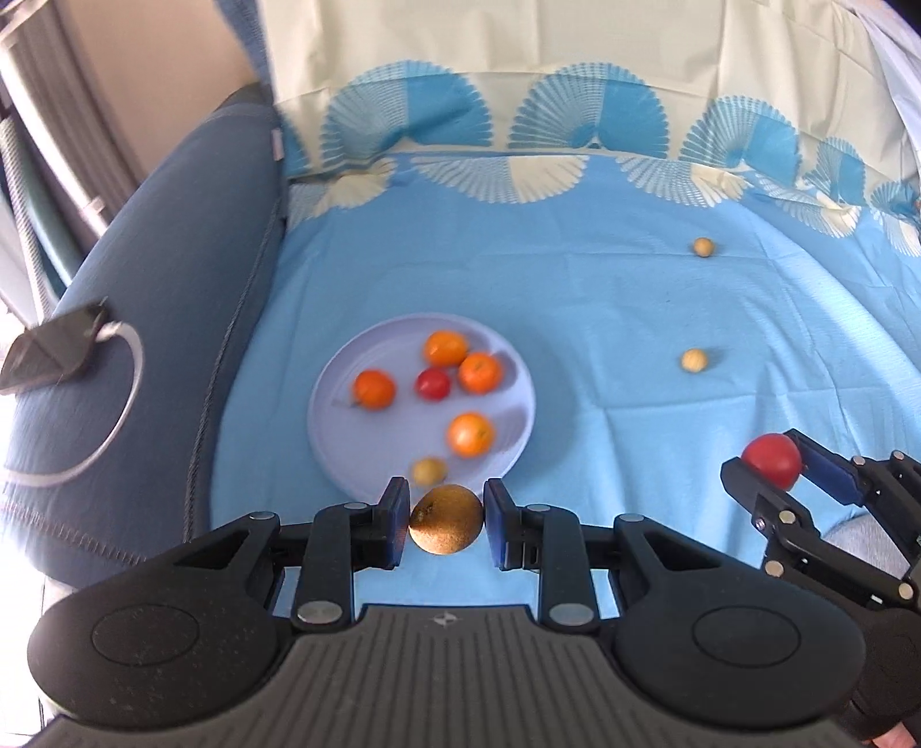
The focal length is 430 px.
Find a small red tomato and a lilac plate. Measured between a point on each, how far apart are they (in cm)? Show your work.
Small red tomato: at (432, 384), depth: about 37.0 cm
Lilac plate: at (345, 368), depth: about 39.2 cm
Offset in the image plane: about 8.4 cm
Depth offset = 39.2 - 37.0 = 2.2 cm
Total distance = sqrt(offset in the image plane^2 + depth offset^2) = sqrt(8.4^2 + 2.2^2) = 8.7 cm
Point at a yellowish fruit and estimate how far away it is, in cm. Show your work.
Location: (429, 471)
Opposite edges: (411, 472), (447, 472)
Size in the image = 447 - 411 = 36 px
Actual size: about 2.8 cm
Distance from the camera = focal length * actual size / size in the image = 430 * 2.8 / 36 = 33.4 cm
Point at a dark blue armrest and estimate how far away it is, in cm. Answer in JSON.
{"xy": [144, 321], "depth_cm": 29.6}
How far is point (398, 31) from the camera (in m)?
0.43
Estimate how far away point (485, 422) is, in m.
0.34
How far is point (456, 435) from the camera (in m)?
0.34
